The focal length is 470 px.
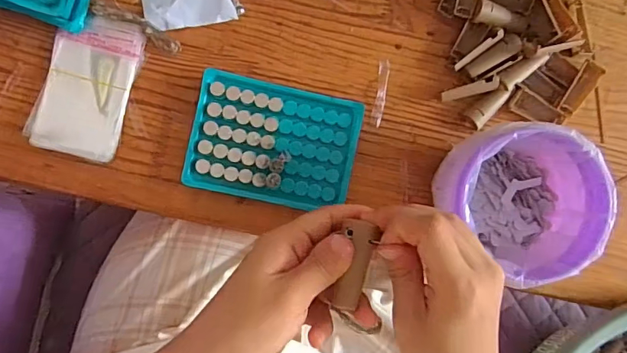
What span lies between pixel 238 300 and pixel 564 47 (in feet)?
1.114

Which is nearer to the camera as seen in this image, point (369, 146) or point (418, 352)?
point (418, 352)

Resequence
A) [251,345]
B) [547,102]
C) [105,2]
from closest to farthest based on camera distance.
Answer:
[251,345] < [105,2] < [547,102]

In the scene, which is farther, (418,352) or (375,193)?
(375,193)

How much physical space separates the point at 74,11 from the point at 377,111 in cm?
25.0

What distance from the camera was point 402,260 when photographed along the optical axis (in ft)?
0.873

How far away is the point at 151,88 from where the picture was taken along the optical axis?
1.240 ft

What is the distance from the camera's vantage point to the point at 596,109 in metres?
0.419

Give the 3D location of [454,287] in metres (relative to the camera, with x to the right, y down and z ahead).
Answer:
(0.071, 0.056, 0.235)

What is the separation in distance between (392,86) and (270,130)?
11.2cm

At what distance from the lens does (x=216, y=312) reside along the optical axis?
25.1 centimetres

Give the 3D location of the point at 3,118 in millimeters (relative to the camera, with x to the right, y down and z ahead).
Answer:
(-243, -46, 367)

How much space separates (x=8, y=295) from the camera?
1.349ft

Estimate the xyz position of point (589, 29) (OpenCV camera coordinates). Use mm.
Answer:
(242, -129, 411)

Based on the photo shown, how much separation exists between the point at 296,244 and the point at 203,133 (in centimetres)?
15.1

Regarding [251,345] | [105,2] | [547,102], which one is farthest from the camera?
[547,102]

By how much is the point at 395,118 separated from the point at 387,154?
0.031 meters

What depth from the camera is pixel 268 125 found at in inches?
14.84

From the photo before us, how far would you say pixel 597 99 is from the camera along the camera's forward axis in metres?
0.418

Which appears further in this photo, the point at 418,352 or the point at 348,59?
the point at 348,59

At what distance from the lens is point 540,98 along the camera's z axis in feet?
1.309

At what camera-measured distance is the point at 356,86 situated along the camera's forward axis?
15.64 inches

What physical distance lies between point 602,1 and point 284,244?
0.365 m
